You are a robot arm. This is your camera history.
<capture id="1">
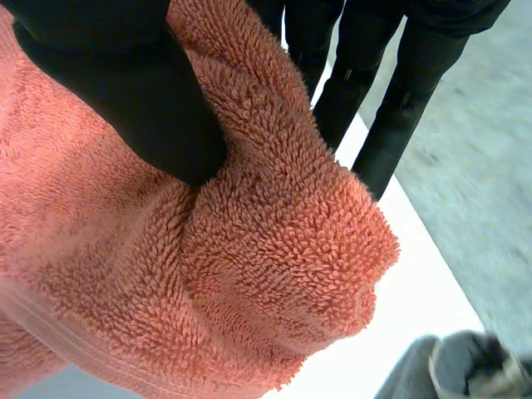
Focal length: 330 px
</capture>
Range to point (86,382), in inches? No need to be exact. 7 in
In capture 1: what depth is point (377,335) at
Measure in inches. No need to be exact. 14 in
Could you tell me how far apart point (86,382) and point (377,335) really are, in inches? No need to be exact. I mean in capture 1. 11 in
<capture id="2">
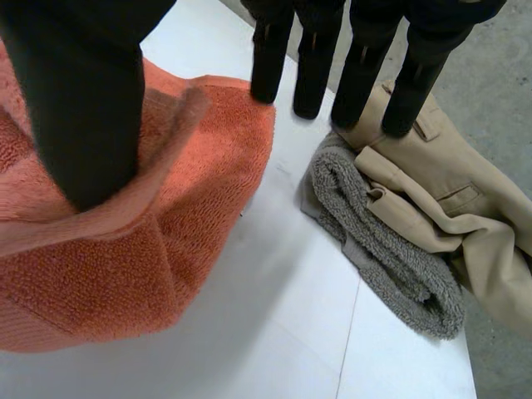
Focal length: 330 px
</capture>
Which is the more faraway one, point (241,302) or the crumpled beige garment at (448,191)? the crumpled beige garment at (448,191)
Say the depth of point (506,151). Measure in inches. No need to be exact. 23 in
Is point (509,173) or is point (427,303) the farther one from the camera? point (509,173)
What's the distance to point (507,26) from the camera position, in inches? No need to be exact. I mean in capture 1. 20 in
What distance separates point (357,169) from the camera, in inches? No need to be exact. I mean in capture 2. 10 in
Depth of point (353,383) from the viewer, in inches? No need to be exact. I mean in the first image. 12 in
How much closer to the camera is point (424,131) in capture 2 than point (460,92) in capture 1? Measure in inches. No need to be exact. 13 in
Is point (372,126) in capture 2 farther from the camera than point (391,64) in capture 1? no
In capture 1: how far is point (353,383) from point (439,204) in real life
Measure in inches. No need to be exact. 16 in
